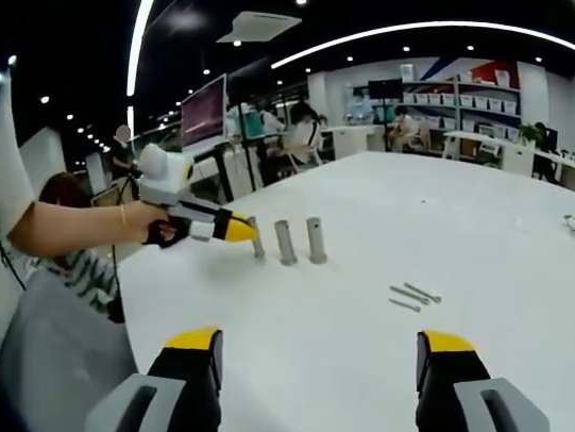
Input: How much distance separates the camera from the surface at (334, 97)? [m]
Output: 5.556 meters
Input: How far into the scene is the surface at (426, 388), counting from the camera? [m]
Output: 0.076 meters
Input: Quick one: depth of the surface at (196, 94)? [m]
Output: 0.771 meters
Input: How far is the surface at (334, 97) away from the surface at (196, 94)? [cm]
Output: 577.8 centimeters
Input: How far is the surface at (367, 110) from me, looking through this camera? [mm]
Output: 4415 millimeters
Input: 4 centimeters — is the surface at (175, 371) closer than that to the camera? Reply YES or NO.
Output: NO
